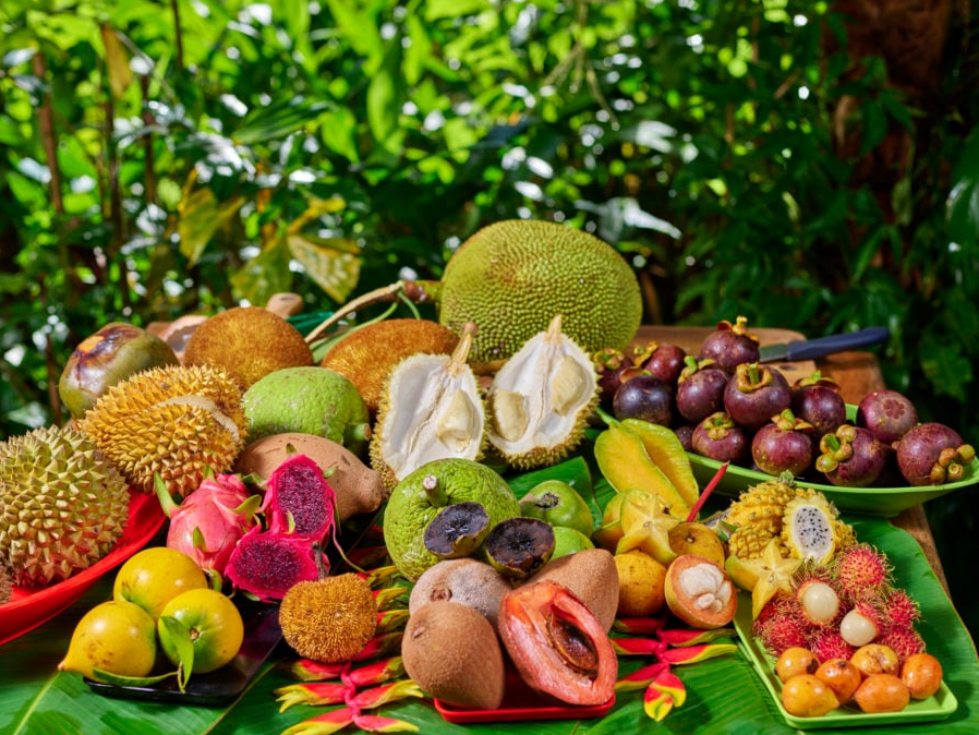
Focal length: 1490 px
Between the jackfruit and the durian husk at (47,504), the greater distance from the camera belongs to the jackfruit.
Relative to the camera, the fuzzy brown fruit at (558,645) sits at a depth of four feet.
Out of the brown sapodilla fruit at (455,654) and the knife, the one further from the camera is the knife.
